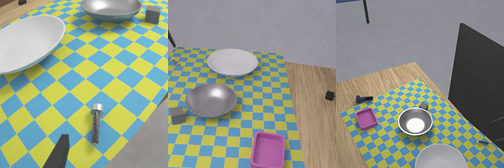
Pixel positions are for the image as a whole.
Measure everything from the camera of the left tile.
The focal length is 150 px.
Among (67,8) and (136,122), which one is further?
(67,8)

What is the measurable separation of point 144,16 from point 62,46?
0.669 ft

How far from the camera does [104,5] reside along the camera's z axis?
0.343 m

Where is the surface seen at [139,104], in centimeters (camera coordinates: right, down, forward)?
(6.7, 2.5, 17.6)

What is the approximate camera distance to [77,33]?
0.288m

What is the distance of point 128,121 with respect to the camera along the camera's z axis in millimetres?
165

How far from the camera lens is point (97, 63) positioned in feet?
0.749

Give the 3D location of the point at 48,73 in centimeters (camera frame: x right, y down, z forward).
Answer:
(-5.4, -1.6, 22.8)

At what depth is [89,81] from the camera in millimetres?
207

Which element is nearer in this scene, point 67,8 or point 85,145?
point 85,145

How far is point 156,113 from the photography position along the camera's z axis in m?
1.007

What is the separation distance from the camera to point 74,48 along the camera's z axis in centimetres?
25.8

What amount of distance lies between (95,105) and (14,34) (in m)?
0.243

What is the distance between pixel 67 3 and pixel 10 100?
1.069ft

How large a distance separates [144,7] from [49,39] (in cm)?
25.9

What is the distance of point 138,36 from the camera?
0.861 feet
